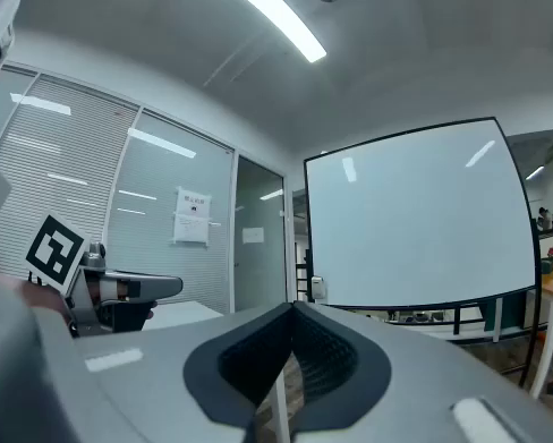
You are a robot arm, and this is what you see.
Does the camera see the notice at <192, 218> from a shorter distance than the surface at <246, 241>?
A: Yes
B: No
A
Nearer to camera: the surface at <407, 261>, or the surface at <188, 211>?
A: the surface at <407, 261>
B: the surface at <188, 211>
A
I'd like to know the distance between the notice at <192, 218> and the surface at <289, 194>.
A: 7.45 m
B: 1.56 m
C: 3.41 m
B
If I drew a straight line from the surface at <342, 101> to the surface at <407, 261>, how long would it be?
A: 5.75 m
B: 1.32 m
C: 2.75 m
C
